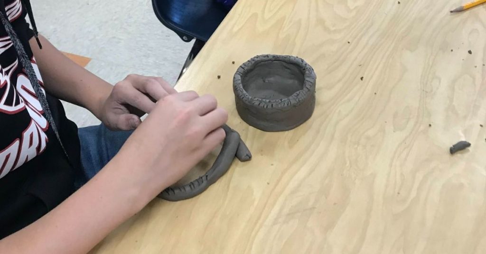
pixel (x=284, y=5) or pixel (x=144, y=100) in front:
pixel (x=144, y=100)
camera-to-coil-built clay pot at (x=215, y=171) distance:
68 cm
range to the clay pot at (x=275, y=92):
76 cm
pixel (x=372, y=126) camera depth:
72 cm
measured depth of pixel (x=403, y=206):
65 cm
